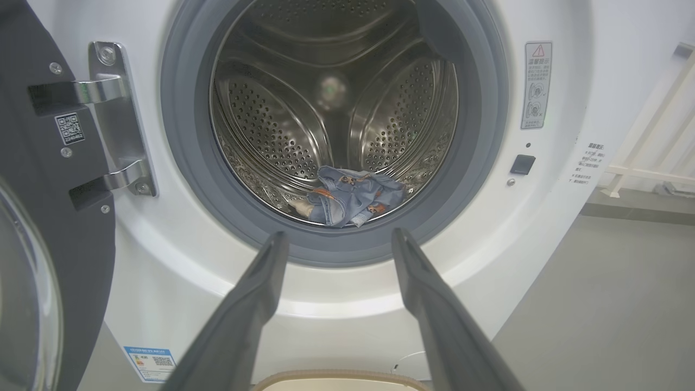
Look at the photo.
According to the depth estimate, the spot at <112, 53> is 20.2 cm from the camera.
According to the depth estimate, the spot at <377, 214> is 40.7 cm from the camera.
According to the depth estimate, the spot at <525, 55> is 23.3 cm from the camera.
